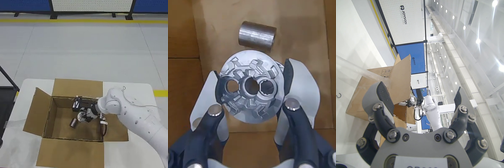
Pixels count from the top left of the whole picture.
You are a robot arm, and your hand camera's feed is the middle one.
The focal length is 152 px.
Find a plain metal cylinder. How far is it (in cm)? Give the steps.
Position in the image: (257, 37)
Edge pixels: (239, 32), (274, 40)
Size in pixels = √((274 − 239)² + (40 − 32)²) = 36 px
True size ≈ 5.1 cm
Distance from the camera = focal length × true size ÷ size in pixels = 152 × 5.1 ÷ 36 = 21.5 cm
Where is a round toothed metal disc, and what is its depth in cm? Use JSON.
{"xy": [249, 90], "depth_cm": 12.2}
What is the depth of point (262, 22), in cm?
24.6
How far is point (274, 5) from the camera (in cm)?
23.9
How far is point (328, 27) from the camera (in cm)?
22.1
